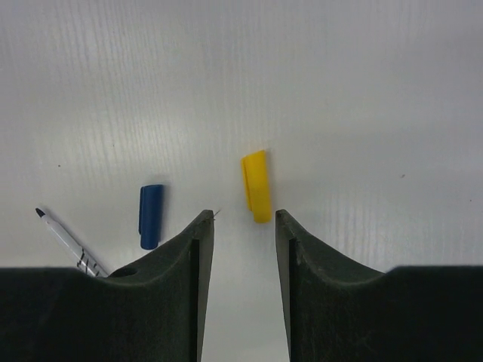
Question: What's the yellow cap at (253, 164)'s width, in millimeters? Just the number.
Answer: 13

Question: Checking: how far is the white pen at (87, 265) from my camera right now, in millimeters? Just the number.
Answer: 189

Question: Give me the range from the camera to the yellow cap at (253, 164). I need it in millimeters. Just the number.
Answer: 163

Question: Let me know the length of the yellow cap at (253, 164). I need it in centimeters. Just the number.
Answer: 4.0

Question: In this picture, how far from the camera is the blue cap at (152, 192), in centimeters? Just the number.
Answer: 17.2

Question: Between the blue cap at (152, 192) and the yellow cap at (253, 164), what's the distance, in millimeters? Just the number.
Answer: 62

